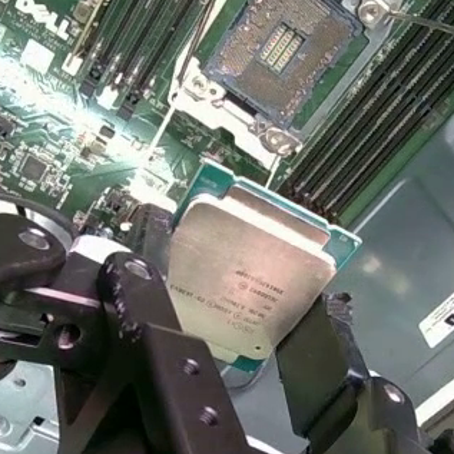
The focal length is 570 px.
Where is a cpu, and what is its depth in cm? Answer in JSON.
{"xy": [261, 258], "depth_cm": 14.7}
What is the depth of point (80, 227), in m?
0.322
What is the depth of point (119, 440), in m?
0.079
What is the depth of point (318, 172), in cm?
29.9
